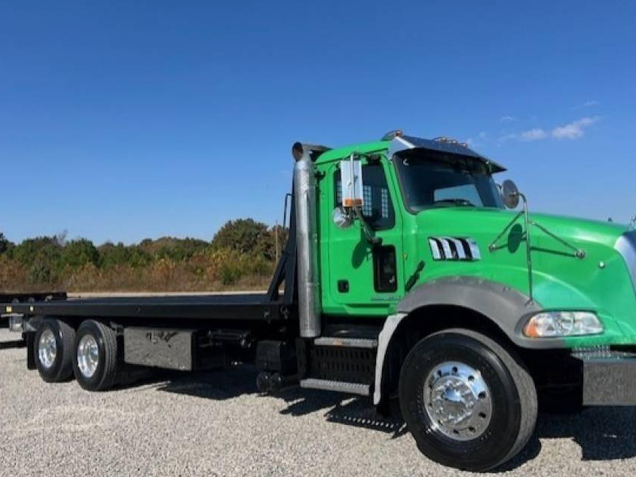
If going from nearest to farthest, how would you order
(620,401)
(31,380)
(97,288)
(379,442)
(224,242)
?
(620,401) < (379,442) < (31,380) < (97,288) < (224,242)

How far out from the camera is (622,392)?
426cm

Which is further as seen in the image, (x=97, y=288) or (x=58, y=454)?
(x=97, y=288)

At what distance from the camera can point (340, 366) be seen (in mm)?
5789

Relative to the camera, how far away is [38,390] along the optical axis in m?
8.58

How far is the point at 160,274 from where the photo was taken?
1310 inches

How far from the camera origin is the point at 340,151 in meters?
6.13

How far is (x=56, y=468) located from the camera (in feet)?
16.9

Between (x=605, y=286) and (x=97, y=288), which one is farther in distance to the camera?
(x=97, y=288)

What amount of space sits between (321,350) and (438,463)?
5.12 feet

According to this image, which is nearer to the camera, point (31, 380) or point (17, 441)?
point (17, 441)

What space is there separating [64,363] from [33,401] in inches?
43.4

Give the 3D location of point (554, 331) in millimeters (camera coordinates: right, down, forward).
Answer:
(1657, 648, 4444)

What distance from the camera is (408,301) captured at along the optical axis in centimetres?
515

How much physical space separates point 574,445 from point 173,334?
172 inches

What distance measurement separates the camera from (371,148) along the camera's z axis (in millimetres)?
5807

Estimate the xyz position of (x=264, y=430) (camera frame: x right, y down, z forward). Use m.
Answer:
(-0.51, 1.82, 6.10)

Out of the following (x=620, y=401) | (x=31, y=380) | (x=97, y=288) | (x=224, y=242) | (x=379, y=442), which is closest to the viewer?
(x=620, y=401)

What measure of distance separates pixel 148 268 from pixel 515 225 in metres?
32.3

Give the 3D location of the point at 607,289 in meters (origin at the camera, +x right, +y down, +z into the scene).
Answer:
(2.11, 0.37, 4.61)

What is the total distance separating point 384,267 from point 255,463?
1.95m

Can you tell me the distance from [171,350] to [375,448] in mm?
2989

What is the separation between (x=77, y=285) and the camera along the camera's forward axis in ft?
117
